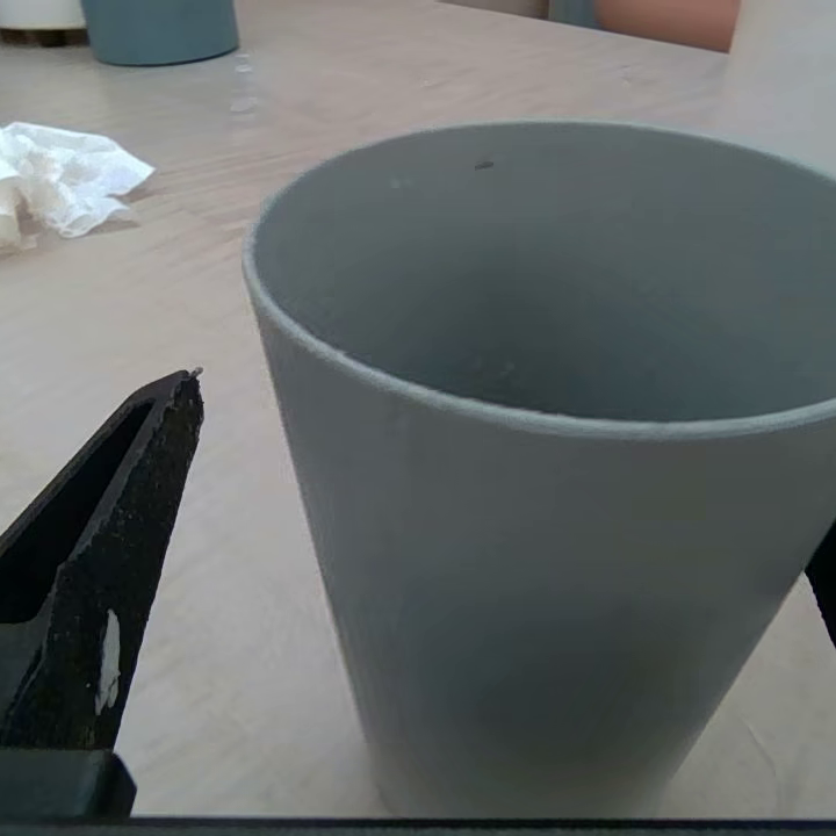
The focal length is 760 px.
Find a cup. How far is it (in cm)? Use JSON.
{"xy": [593, 465], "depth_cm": 5.8}
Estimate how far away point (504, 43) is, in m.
0.66
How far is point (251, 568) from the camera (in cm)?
19.0
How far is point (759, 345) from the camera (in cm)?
10.4
